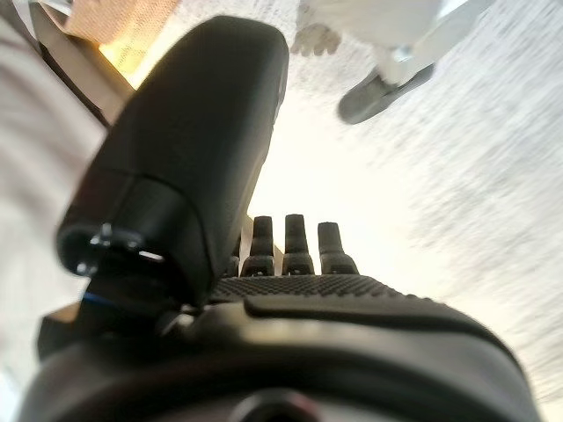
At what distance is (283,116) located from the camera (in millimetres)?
699

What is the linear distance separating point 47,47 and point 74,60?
66mm

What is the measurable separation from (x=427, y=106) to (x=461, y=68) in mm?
87

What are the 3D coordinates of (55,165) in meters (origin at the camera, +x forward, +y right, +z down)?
(0.512, -0.394, -0.085)

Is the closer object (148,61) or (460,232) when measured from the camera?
(460,232)

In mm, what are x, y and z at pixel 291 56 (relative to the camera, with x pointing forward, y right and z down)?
(657, 79, -379)

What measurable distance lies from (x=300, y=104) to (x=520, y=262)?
23.92 inches

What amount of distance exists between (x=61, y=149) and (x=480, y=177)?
86.2 centimetres

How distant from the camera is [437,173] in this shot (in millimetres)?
586

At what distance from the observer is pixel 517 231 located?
552 mm

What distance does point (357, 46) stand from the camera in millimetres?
593

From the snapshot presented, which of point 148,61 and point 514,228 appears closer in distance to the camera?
point 514,228

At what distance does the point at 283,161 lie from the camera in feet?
2.39

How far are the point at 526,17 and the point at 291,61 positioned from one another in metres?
0.45

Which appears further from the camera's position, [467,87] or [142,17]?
[142,17]

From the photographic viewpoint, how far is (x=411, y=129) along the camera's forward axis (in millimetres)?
587

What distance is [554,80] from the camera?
47.1 cm

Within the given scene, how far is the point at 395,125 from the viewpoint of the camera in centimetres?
59.8

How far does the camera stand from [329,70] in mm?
627

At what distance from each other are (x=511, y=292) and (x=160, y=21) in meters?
1.15

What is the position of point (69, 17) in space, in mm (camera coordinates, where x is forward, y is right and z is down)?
(600, -437, -443)
